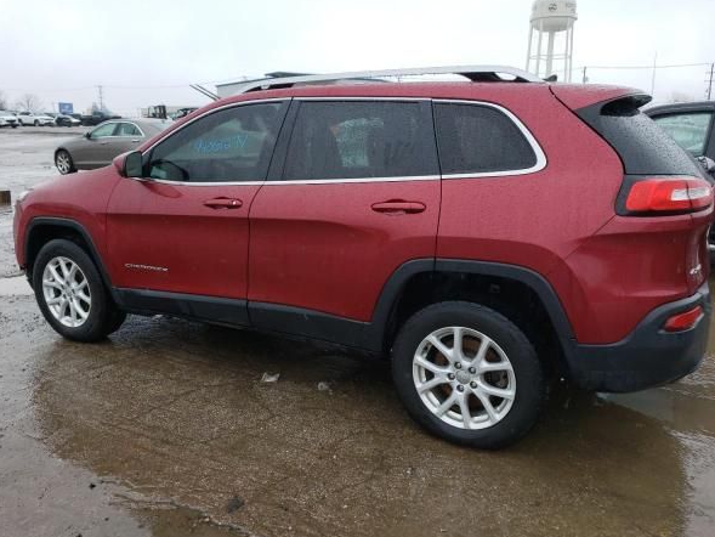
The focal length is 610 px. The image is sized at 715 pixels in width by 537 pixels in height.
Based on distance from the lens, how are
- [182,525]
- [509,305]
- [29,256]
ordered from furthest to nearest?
[29,256] > [509,305] > [182,525]

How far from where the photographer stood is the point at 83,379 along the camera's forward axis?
384cm

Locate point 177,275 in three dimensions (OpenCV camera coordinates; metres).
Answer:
(-1.14, 0.04, 3.86)

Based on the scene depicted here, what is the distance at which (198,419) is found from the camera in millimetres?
3339

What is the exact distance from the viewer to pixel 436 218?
2.89 meters

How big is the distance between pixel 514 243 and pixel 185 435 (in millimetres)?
1928

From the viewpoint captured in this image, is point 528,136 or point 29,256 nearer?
point 528,136

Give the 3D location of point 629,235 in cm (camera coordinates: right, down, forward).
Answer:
(114, -14, 254)

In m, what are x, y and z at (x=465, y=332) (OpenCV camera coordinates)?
(0.52, 0.31, 2.93)

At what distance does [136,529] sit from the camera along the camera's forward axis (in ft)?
8.07

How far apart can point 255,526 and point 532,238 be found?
168 centimetres

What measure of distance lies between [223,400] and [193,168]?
1.43 meters

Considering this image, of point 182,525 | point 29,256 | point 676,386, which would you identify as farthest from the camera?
point 29,256

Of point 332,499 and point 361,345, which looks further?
point 361,345

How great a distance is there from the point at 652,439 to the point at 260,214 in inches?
94.8

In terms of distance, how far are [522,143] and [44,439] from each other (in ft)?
9.19

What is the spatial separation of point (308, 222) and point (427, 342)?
89cm

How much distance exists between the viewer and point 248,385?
3.77 meters

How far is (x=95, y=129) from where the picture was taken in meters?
16.1

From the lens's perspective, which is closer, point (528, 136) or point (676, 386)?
point (528, 136)

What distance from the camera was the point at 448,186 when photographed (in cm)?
290

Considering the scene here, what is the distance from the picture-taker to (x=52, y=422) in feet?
10.9

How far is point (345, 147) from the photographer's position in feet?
10.7
